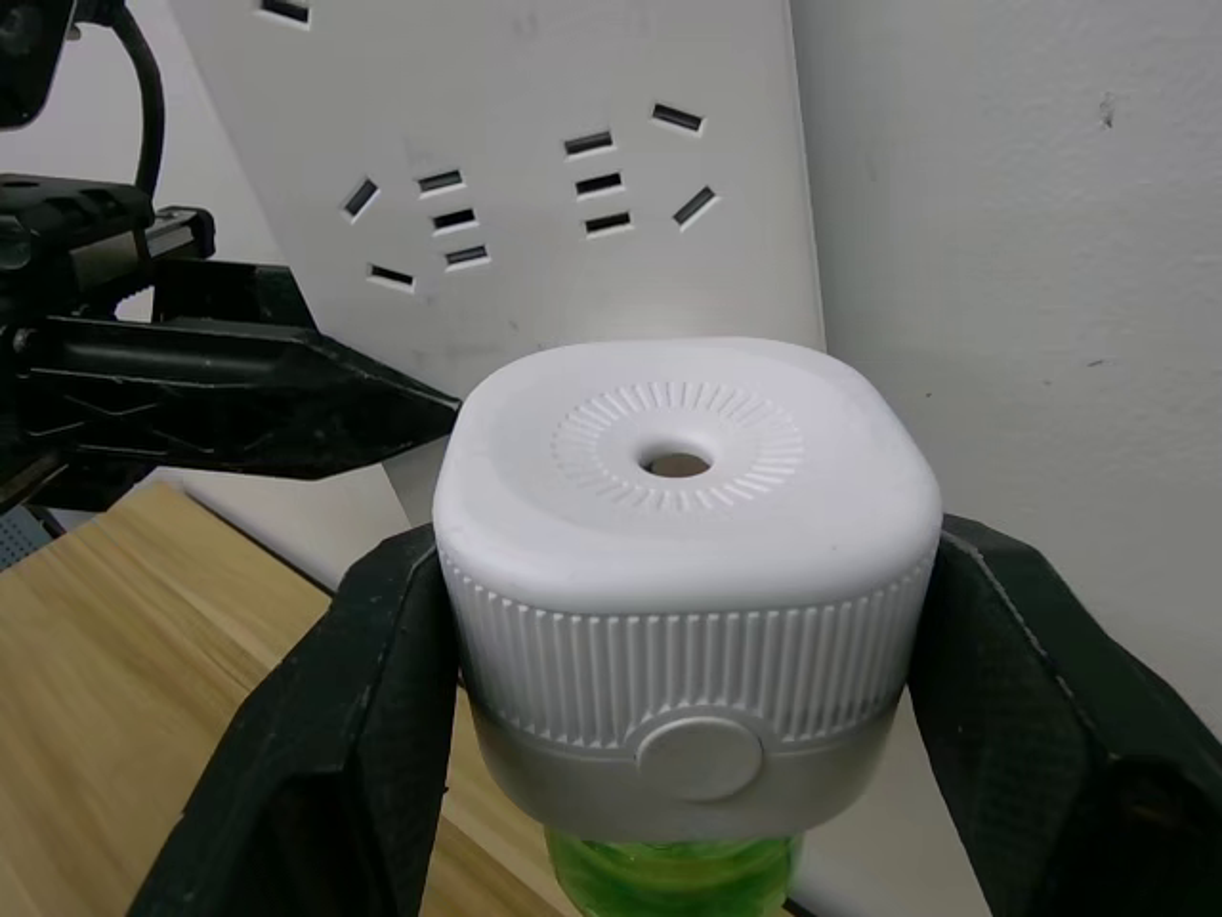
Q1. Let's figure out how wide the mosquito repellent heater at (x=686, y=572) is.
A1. 1.9 inches

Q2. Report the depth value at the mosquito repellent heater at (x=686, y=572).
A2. 2.7 inches

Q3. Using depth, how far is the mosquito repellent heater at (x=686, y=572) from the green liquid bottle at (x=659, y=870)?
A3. 2.0 inches

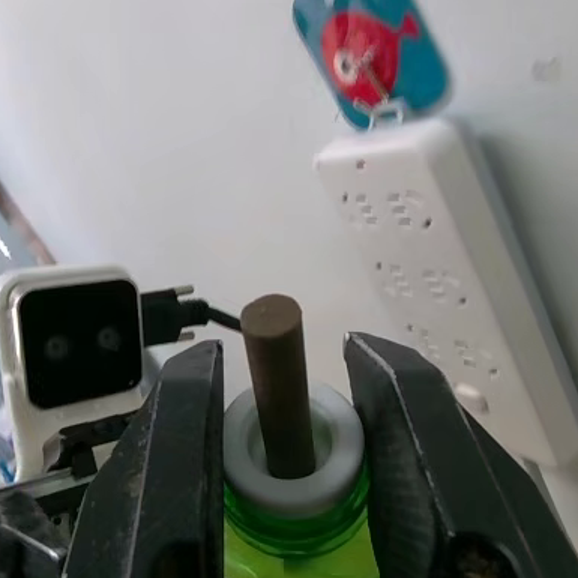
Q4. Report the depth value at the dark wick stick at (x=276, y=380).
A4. 3.1 inches

